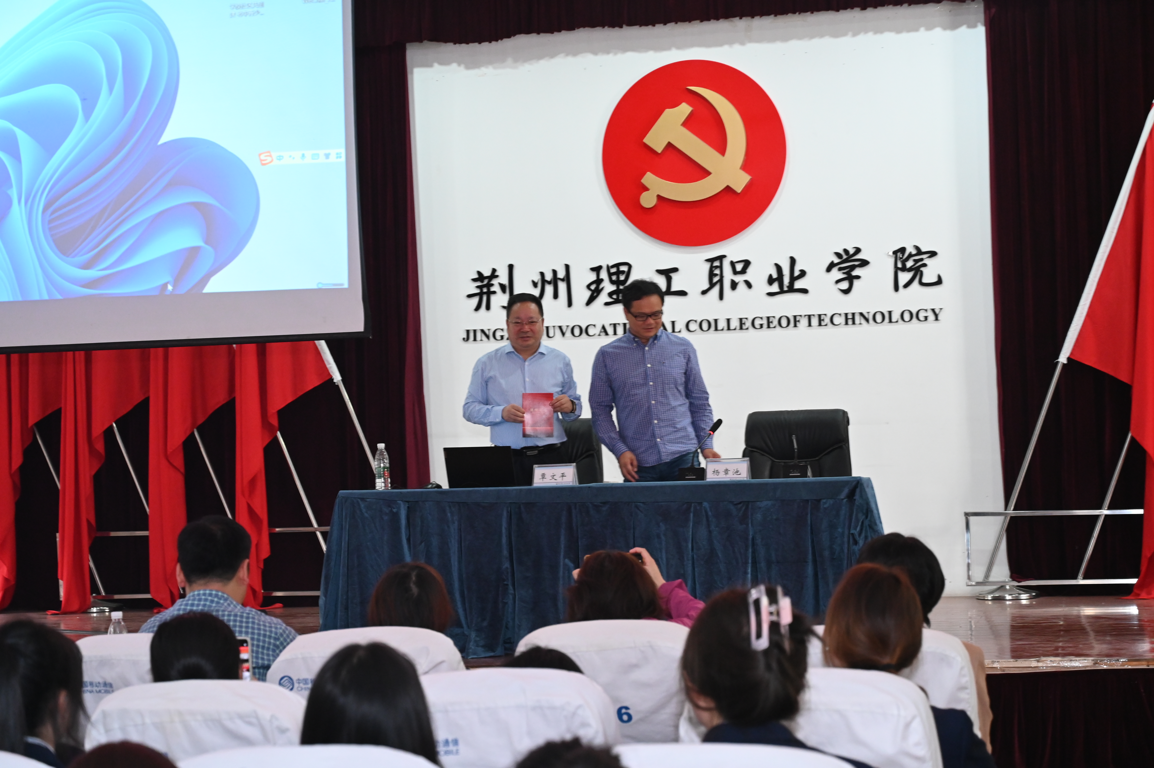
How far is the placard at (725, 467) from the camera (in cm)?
945.9
